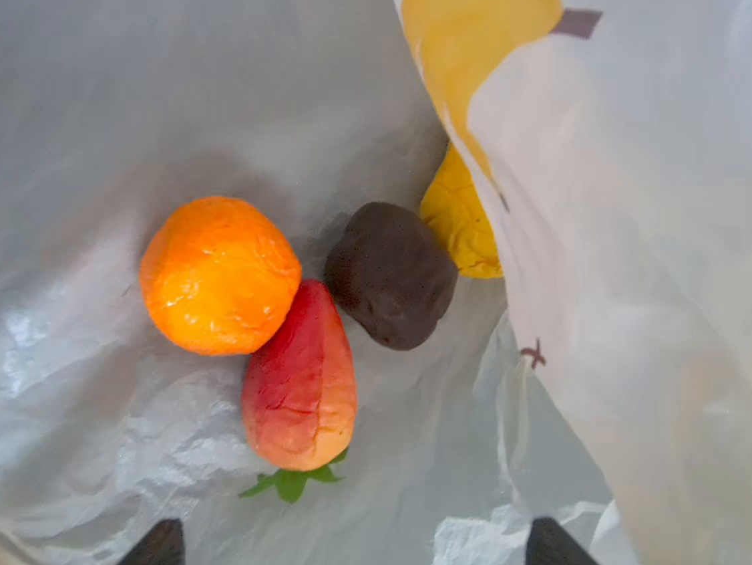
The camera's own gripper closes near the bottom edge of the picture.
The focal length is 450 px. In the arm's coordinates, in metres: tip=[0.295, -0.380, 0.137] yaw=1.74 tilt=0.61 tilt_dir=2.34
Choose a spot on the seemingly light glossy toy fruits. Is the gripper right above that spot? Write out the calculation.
Seemingly light glossy toy fruits: pixel (302, 380)
Going straight down, the gripper lands at: (213, 391)
Gap right in the picture ≈ 0.027 m
Gap up in the picture ≈ 0.011 m
Picture right, in the arm's axes = (cos(yaw), sin(yaw)) = (cos(1.74), sin(1.74)) = (-0.168, 0.986)
Picture up, in the arm's axes = (-sin(yaw), cos(yaw)) = (-0.986, -0.168)
Move = gap right * picture right + gap up * picture up = 0.027 * (-0.168, 0.986) + 0.011 * (-0.986, -0.168) = (-0.015, 0.025) m
Target = tip + move = (0.295, -0.380) + (-0.015, 0.025) = (0.280, -0.355) m
Distance to move = sqrt((-0.015)^2 + 0.025^2) = 0.029 m
Lined up (within 0.02 m)? 0.029 >= 0.02, so no
